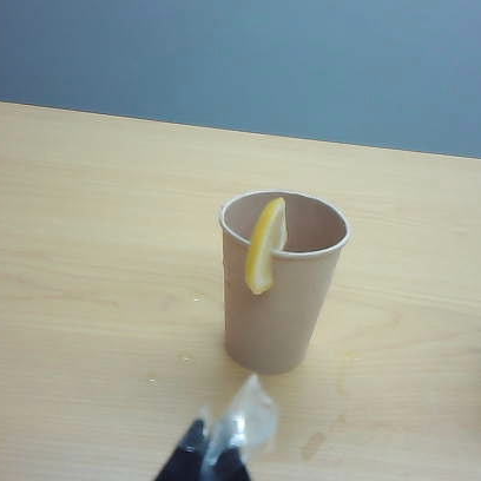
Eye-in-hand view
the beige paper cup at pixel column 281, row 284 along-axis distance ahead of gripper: 0.17 m
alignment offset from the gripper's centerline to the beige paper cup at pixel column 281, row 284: 0.02 m right / 0.08 m down
